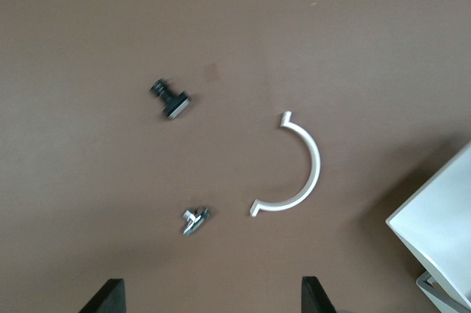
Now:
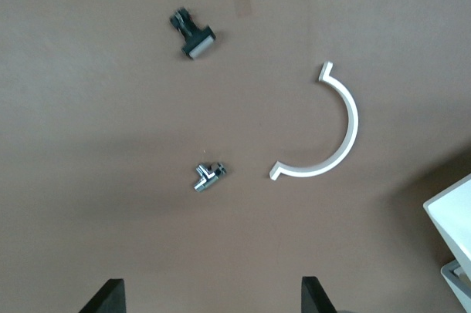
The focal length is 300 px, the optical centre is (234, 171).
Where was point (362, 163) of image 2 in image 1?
[329, 192]
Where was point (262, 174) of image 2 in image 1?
[243, 212]
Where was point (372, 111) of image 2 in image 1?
[330, 147]
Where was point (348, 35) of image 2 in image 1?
[299, 88]
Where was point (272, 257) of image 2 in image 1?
[262, 290]
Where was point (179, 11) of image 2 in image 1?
[159, 82]
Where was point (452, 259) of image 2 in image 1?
[424, 270]
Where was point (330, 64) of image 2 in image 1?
[288, 113]
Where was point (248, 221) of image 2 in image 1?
[236, 258]
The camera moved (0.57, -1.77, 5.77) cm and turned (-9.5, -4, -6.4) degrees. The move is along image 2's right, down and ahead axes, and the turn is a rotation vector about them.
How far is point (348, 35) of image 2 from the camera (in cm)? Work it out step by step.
In image 1: (299, 88)
Lens distortion: small
Without the rotation = (299, 88) rotated by (9.5, 4, 6.4) degrees = (339, 39)
Shift in x = 339 - 348 = -9 px, too small to triangulate
Depth by eye ≈ 43.7 cm
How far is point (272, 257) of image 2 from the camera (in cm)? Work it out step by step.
In image 1: (262, 290)
Lens distortion: small
Without the rotation = (262, 290) rotated by (9.5, 4, 6.4) degrees = (271, 240)
Shift in y = 240 - 257 = -17 px
Pixels from centre = 240 - 171 = 69 px
Depth = (focal length · move down - pixels from centre · move ahead) / shift = (300 · (-1.77) - 69 · 5.77) / (-17) = (-531 - 398.13) / (-17) = -929.13 / (-17) = 54.7 cm
